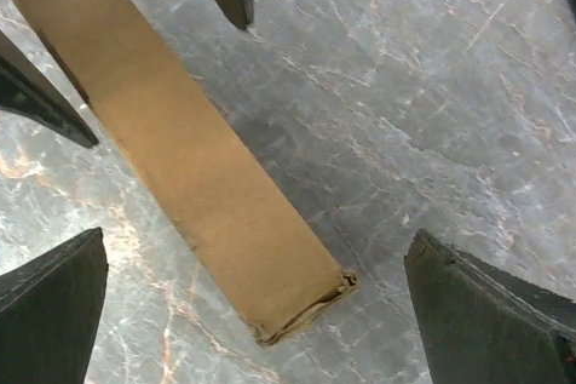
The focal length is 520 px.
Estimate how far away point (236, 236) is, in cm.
14.6
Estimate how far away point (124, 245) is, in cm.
28.1
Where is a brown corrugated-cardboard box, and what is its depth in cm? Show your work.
Location: (280, 275)
Edges: (133, 164), (210, 103)
Span in pixels = √((210 − 133)² + (164 − 103)²) = 98 px
Real span ≈ 2.9 cm
Depth = focal length × real span / span in pixels = 520 × 2.9 / 98 = 15.4 cm
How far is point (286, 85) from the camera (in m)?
0.305
